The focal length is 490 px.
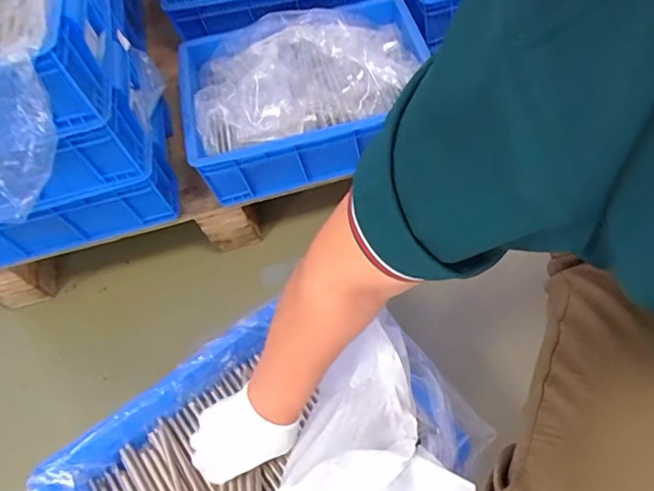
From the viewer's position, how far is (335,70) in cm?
86.3

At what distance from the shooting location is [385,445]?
49.4cm

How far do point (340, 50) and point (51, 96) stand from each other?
401mm

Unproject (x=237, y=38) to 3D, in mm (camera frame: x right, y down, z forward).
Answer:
(-143, -351, 930)

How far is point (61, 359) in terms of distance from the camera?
90.8 centimetres

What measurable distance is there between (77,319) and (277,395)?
597 mm

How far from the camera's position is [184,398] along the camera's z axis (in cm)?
64.2

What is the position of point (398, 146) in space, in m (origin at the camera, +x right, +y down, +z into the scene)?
(0.043, -0.056, 0.288)

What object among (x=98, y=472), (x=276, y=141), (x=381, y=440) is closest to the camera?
(x=381, y=440)

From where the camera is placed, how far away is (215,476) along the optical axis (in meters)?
0.554

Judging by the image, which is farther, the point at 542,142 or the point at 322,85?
the point at 322,85

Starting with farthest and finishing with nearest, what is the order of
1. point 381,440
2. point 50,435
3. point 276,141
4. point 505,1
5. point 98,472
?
1. point 50,435
2. point 276,141
3. point 98,472
4. point 381,440
5. point 505,1

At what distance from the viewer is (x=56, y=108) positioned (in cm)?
65.9

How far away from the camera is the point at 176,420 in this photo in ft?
2.103

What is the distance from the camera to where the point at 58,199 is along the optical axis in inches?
30.18

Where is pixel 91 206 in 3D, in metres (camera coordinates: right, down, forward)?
(-0.332, -0.051, 0.798)

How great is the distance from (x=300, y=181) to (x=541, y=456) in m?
0.654

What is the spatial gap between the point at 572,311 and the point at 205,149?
628 millimetres

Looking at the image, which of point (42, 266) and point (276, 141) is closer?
point (276, 141)

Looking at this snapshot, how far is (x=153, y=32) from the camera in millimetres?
1104

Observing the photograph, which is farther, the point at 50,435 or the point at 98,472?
the point at 50,435

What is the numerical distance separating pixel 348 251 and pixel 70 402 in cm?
73.1

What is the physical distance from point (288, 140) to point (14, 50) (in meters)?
0.322
